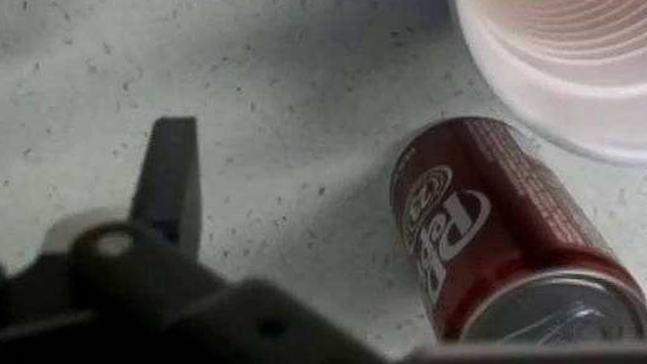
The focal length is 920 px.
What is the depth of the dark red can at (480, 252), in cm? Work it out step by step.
Physical span ≈ 5.1 cm
Endpoints: (419, 274), (585, 217)
Span in pixels = √((585 - 419)² + (274 - 217)²) = 176 px
Depth = focal length · physical span / span in pixels = 920 · 5.1 / 176 = 26.7 cm
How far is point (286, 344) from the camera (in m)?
0.089
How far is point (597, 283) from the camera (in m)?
0.239
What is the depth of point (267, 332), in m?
0.091
